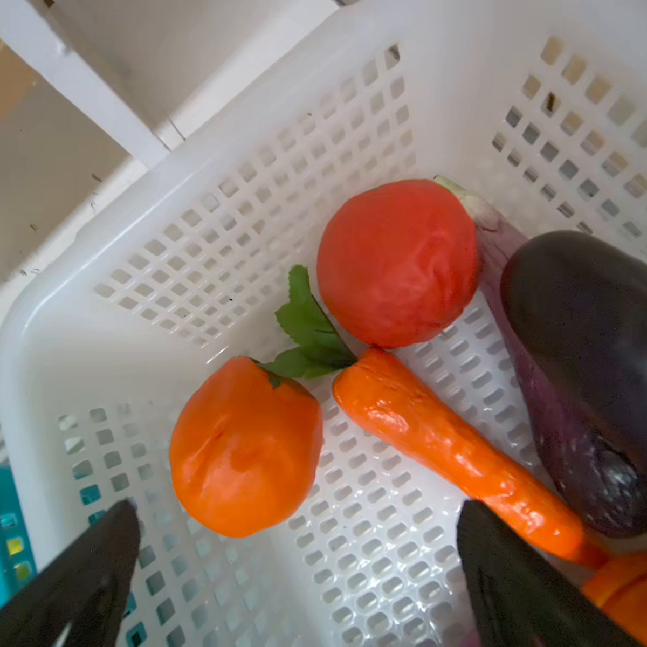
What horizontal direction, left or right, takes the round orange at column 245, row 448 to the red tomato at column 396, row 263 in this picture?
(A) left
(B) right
B

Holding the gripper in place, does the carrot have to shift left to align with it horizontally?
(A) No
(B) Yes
B

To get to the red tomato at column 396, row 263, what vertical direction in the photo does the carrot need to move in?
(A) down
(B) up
B

